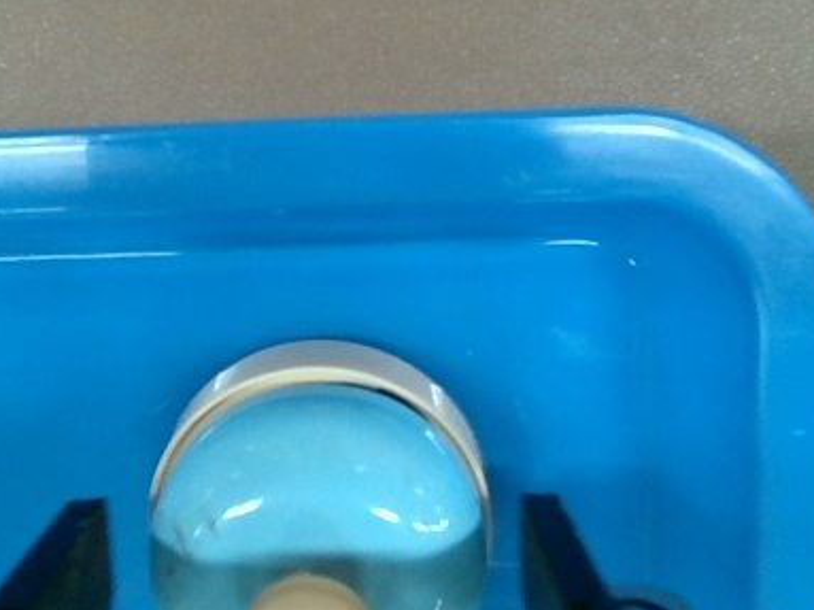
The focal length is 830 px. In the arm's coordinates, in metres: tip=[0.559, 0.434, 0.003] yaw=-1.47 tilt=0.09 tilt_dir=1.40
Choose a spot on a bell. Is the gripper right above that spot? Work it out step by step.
Bell: pixel (317, 526)
Spot straight below the gripper: (313, 521)
Gap right in the image ≈ 0.007 m
Gap up in the image ≈ 0.016 m
Image right, in the arm's axes = (cos(yaw), sin(yaw)) = (cos(-1.47), sin(-1.47)) = (0.101, -0.995)
Image up, in the arm's axes = (-sin(yaw), cos(yaw)) = (0.995, 0.101)
Move = gap right * image right + gap up * image up = 0.007 * (0.101, -0.995) + 0.016 * (0.995, 0.101) = (0.017, -0.005) m
Target = tip + move = (0.559, 0.434) + (0.017, -0.005) = (0.576, 0.429) m
Distance to move = sqrt(0.017^2 + (-0.005)^2) = 0.018 m
Lined up (within 0.02 m)? 0.018 < 0.02, so yes
